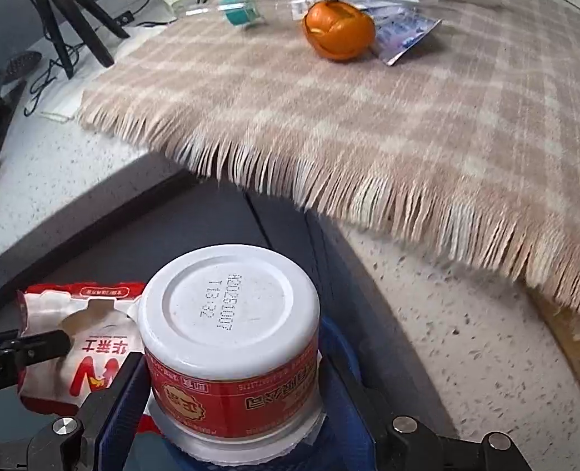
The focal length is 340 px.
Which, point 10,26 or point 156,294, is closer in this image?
point 156,294

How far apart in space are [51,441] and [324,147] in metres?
0.159

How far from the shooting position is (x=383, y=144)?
0.153 metres

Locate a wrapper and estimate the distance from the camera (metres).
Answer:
(402, 31), 0.215 metres

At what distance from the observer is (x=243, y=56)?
0.812 feet

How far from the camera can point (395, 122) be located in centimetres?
16.6

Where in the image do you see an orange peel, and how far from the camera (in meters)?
(336, 30), 0.193 meters

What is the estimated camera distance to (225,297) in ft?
0.321

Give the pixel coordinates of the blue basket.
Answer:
(269, 470)

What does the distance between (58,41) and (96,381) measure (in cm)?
40.8

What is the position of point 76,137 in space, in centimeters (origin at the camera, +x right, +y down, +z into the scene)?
(-19.1, -9.6, 26.2)

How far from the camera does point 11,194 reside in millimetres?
247

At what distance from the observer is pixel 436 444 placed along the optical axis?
0.213 feet

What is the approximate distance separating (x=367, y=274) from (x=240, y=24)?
27.8cm

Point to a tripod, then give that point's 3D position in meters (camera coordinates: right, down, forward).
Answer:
(70,17), at (-0.235, -0.265, 0.276)

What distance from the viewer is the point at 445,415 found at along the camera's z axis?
10.8 cm

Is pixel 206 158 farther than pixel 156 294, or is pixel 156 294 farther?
pixel 206 158

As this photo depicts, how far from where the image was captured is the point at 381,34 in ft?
0.734

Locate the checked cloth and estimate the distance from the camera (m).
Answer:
(435, 124), 0.156 m

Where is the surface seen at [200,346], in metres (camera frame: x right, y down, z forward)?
(-0.023, 0.029, 0.083)

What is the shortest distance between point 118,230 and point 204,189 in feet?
0.284

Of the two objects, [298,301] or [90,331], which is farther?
[90,331]
